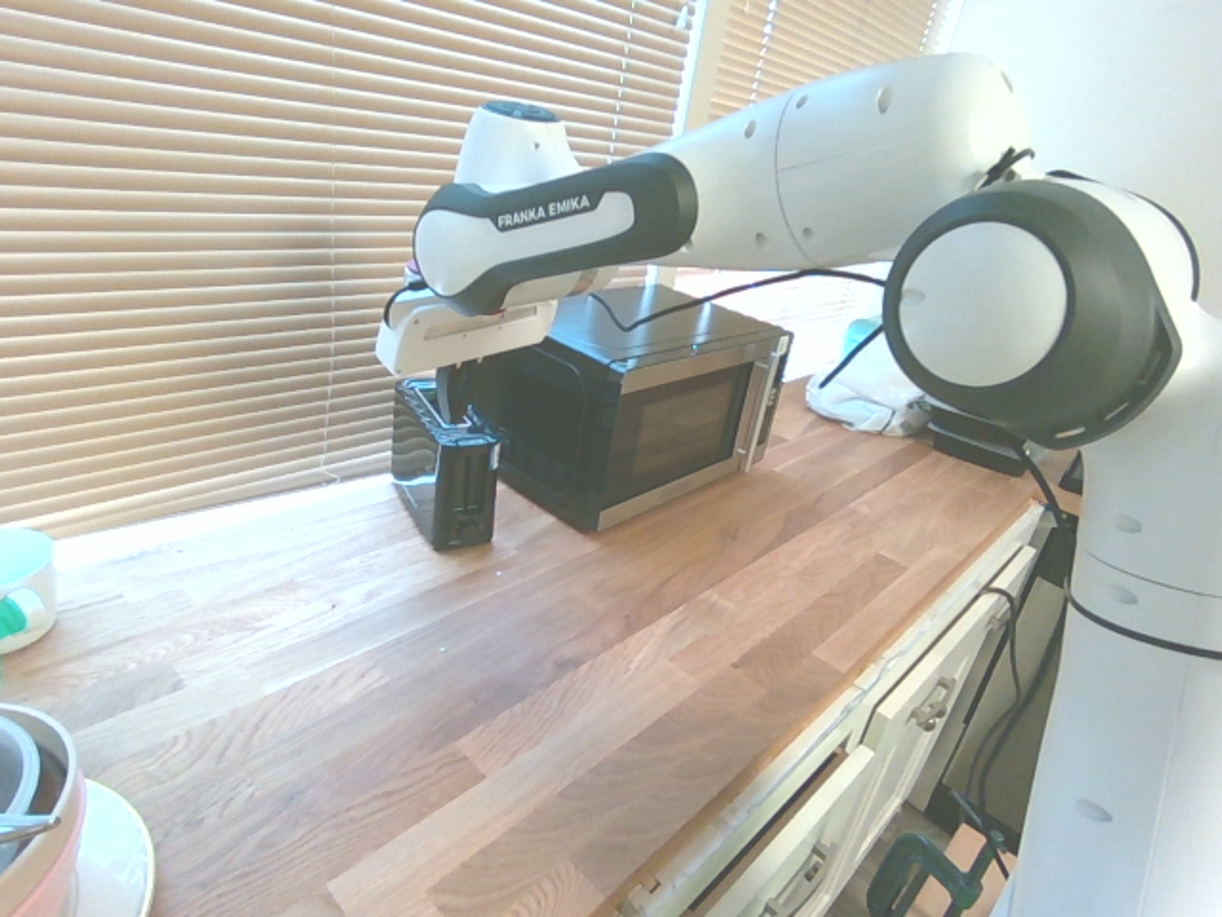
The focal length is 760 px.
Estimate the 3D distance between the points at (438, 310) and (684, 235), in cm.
32.0
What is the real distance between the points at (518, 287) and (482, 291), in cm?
2.8
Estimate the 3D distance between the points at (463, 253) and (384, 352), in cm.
20.4
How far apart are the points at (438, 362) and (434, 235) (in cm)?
20.9
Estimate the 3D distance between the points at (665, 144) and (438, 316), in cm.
31.9
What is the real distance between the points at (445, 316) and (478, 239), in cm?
18.9
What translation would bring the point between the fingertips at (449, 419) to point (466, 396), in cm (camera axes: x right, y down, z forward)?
2.4, -2.4, -2.6
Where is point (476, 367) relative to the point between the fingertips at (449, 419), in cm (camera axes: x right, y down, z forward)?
3.8, -5.2, -4.6
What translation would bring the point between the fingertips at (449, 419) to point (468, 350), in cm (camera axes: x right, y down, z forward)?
3.7, -6.5, -8.4
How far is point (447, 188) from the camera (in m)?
0.57
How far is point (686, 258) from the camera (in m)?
0.48
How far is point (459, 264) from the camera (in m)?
0.56
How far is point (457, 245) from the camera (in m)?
0.55
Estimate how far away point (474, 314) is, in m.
0.59
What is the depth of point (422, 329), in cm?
71.1
